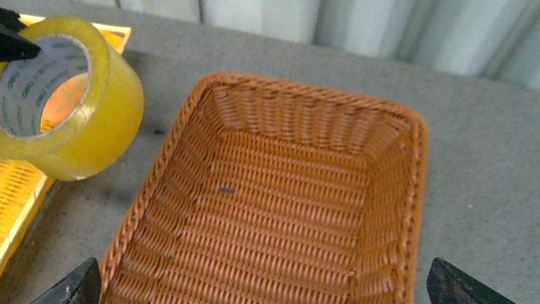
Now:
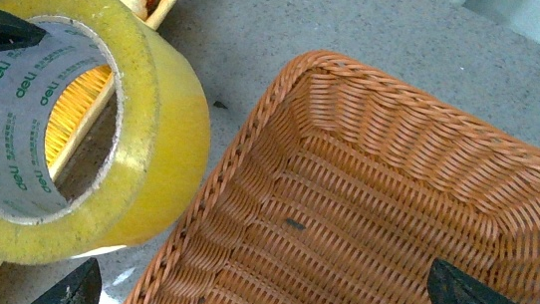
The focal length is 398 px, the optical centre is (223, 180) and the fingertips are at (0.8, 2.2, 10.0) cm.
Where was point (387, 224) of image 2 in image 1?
[291, 175]
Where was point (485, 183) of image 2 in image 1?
[347, 131]
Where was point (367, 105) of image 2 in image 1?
[256, 101]
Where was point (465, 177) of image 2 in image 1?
[333, 131]
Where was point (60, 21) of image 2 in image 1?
[50, 37]
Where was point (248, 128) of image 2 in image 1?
[177, 124]
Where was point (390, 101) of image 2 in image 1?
[268, 92]
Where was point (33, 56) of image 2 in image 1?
[32, 68]
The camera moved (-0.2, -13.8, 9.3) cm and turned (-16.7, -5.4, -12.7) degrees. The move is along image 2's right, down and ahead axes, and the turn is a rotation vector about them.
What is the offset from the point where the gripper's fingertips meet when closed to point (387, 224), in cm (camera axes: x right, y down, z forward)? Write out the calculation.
In image 1: (291, 175)
Lens distortion: small
With the camera's turn undone = (291, 175) rotated by (16.7, 5.4, 12.7) degrees = (347, 76)
Shift in y = 76 − 224 = -148 px
Pixels from centre = 76 − 180 = -104 px
Depth = (focal length × move down − pixels from centre × move ahead) ÷ shift = (398 × (-13.8) − (-104) × 9.3) ÷ (-148) = (-5492.4 − (-967.2)) ÷ (-148) = -4525.2 ÷ (-148) = 30.6 cm
Right of the camera = (x − centre x) × depth ÷ focal length = (387 − 223) × 30.6 ÷ 398 = 12.6 cm
Down from the camera = (y − centre y) × depth ÷ focal length = (224 − 180) × 30.6 ÷ 398 = 3.4 cm
Offset = (right, down, depth) − fingertips = (12.6, 3.4, 30.6) − (0.8, 2.2, 10.0) = (11.8, 1.2, 20.6) cm
Would closing now pinch that exact spot? no
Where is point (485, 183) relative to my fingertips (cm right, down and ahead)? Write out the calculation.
In image 1: (347, 131)
Lens distortion: small
With the camera's turn undone = (347, 131) rotated by (16.7, 5.4, 12.7) degrees = (423, 39)
Shift in y = 39 − 183 = -144 px
Pixels from centre = 39 − 180 = -141 px
Depth = (focal length × move down − pixels from centre × move ahead) ÷ shift = (398 × (-13.8) − (-141) × 9.3) ÷ (-144) = (-5492.4 − (-1311.3)) ÷ (-144) = -4181.1 ÷ (-144) = 29.0 cm
Right of the camera ≈ 19.3 cm
Down from the camera ≈ 0.3 cm
Offset = (right, down, depth) − fingertips = (19.3, 0.3, 29.0) − (0.8, 2.2, 10.0) = (18.5, -1.9, 19.0) cm
Would closing now pinch that exact spot? no
